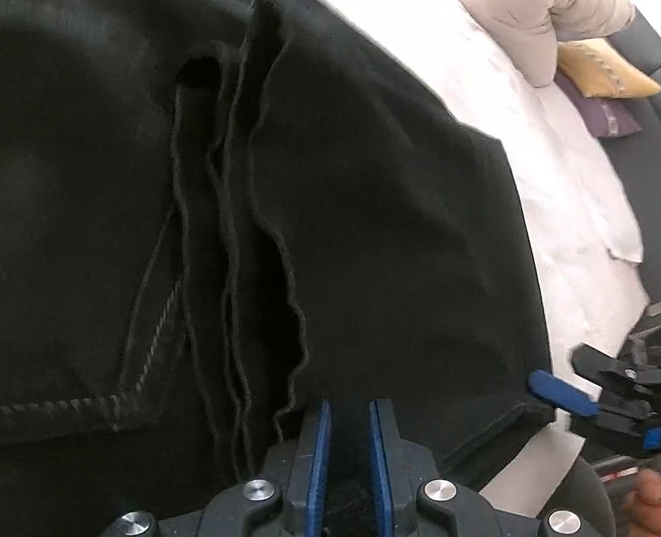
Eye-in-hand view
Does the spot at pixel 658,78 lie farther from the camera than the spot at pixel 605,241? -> yes
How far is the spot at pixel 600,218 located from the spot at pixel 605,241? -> The distance of the spot at pixel 600,218 from the spot at pixel 605,241 is about 7cm.
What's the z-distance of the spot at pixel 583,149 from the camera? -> The camera's distance to the spot at pixel 583,149 comes out to 115cm.
